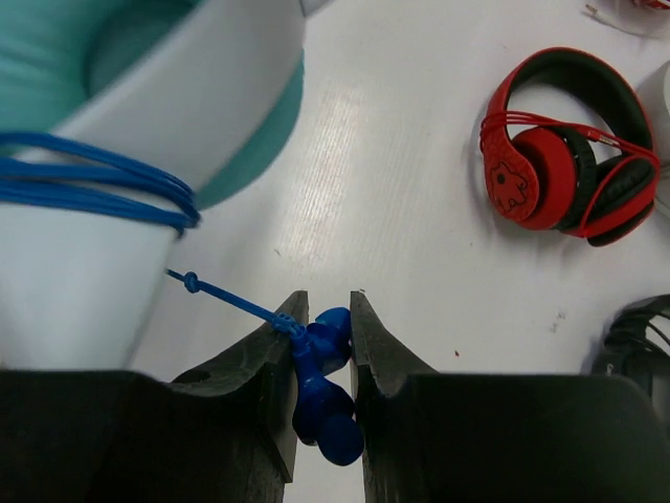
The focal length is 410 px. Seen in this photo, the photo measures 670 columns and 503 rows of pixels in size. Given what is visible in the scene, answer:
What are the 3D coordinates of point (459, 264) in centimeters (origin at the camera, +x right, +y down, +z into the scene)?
(10.6, 1.5, 38.1)

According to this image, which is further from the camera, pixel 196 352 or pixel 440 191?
pixel 440 191

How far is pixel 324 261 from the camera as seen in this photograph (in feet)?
1.173

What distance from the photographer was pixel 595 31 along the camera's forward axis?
433 millimetres

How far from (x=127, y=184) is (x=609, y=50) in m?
0.520

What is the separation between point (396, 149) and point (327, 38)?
121mm

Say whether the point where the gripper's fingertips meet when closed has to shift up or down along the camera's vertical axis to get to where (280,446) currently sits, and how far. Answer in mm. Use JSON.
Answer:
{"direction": "down", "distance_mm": 18}

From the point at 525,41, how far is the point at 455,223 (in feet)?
0.683

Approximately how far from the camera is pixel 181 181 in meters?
0.093

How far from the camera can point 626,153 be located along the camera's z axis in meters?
0.356

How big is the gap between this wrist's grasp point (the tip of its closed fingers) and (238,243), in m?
0.215

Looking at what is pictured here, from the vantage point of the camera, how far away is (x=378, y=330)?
0.341 ft

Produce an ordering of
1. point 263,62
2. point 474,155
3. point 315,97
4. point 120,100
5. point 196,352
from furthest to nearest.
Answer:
point 474,155 > point 315,97 > point 196,352 > point 263,62 > point 120,100

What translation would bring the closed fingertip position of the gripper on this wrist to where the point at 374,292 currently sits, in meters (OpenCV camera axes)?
(0.032, 0.020, 0.214)

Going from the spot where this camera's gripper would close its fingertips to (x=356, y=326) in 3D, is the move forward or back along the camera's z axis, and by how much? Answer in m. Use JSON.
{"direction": "back", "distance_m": 0.043}

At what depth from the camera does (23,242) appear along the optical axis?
7.7cm

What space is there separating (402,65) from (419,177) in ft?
0.359

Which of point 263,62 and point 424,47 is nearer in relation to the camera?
point 263,62

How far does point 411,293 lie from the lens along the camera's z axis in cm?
37.0

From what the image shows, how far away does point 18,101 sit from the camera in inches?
3.39

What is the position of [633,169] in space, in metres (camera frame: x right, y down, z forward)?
(0.232, -0.064, 0.326)

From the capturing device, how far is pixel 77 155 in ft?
0.262

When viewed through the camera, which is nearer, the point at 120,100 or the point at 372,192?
the point at 120,100

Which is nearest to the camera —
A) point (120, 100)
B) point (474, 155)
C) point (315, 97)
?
point (120, 100)

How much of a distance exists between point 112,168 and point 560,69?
1.411 feet

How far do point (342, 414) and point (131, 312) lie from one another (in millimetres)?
53

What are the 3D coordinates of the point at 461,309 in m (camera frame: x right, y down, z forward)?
(0.107, 0.056, 0.377)
